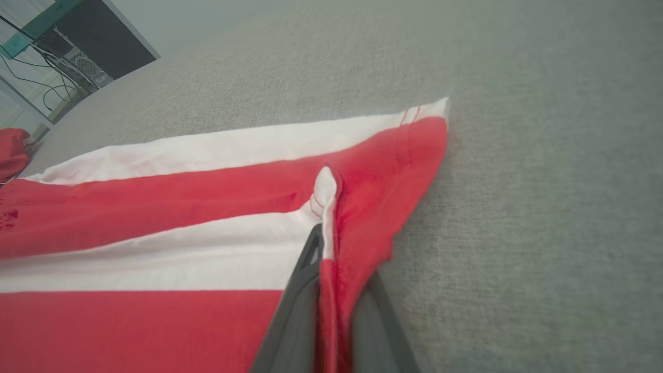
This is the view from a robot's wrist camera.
Which sits closer to the camera, the garment at pixel x=155, y=249 or the surface at x=378, y=172, in this frame? Return JSON.
Answer: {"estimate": "surface at x=378, y=172"}
The surface at x=294, y=228 and the surface at x=562, y=343: which is further from the camera? Return JSON.
Answer: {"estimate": "surface at x=294, y=228"}
Find the distance between the surface at x=348, y=159 and the camera. [cm] Round it. Return JSON.
Answer: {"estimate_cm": 11}
does the camera sit more than 20 centimeters from the surface at x=478, y=239
Return JSON.
Answer: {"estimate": false}
how far apart the surface at x=348, y=159 and the garment at pixel x=155, y=249
[cm] Round it. Return JSON.
Answer: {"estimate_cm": 10}
What's the depth of the surface at x=488, y=296 in this frame in cm? Round it. Return JSON.
Answer: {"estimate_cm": 8}
Guess how far the surface at x=525, y=307 is from the lens. [cm] Round it. Return JSON.
Answer: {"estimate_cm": 7}
